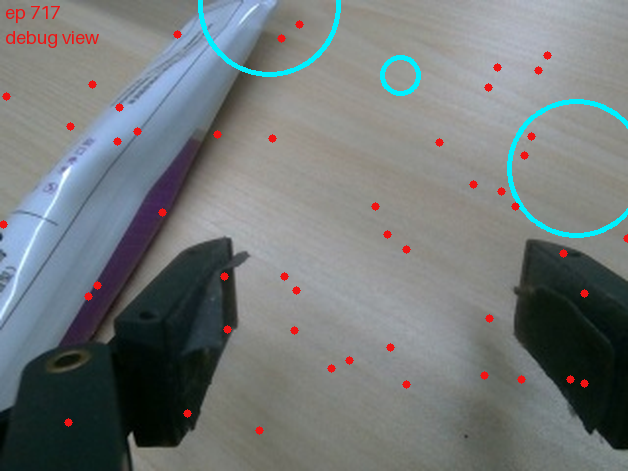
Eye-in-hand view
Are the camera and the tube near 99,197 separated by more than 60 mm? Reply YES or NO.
YES
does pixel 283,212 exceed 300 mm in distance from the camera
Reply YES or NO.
NO
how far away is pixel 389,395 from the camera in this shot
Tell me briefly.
114 mm from the camera.
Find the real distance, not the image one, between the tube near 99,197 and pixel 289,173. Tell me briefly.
Straight line: 60 mm.
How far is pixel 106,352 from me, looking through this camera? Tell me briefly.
I'd say 64 mm.
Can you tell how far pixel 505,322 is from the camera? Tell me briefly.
Depth: 120 mm.
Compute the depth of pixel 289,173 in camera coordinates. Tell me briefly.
It's 151 mm away.
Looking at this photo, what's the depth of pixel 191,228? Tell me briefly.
145 mm, roughly.
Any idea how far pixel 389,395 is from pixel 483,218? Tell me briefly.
About 63 mm, straight-line.
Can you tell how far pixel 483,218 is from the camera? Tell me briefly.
It's 136 mm away.
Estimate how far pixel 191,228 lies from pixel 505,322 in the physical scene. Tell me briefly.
Looks like 103 mm.
